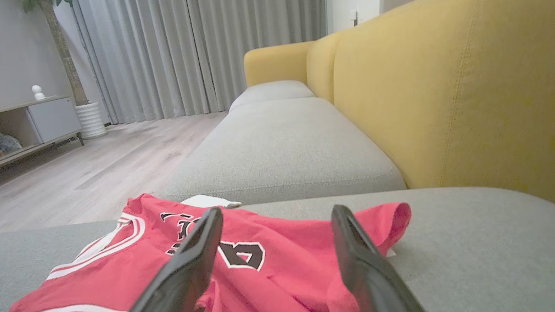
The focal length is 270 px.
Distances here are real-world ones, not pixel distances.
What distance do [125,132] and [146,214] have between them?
3094 mm

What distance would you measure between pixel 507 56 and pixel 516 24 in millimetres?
46

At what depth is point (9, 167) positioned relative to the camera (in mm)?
2268

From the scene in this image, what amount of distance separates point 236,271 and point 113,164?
2127mm

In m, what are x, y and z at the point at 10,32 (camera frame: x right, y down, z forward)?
(-2.399, -1.124, 2.445)

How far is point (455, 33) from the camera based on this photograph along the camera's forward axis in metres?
0.477

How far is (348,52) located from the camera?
1.169 m

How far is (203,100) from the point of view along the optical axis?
3.630m

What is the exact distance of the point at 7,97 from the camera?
91.40 inches

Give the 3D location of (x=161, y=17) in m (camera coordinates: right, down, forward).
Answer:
(-1.351, -1.608, 3.340)

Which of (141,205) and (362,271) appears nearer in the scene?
(362,271)

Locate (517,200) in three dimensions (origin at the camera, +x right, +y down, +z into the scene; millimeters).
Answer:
(341, 63, 374)

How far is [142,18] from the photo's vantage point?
334.1 centimetres

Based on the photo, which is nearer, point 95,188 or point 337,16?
point 95,188

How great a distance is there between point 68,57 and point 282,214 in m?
3.419

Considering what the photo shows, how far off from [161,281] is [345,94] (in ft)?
4.145

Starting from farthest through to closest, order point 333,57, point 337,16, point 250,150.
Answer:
point 337,16, point 333,57, point 250,150

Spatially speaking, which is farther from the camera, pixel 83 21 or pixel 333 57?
pixel 83 21

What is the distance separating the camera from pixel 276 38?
3420 millimetres

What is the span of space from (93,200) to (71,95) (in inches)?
85.82

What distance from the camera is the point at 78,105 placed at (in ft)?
9.619

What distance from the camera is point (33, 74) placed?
2.626 m

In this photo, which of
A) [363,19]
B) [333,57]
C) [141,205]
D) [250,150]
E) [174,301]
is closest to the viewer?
[174,301]
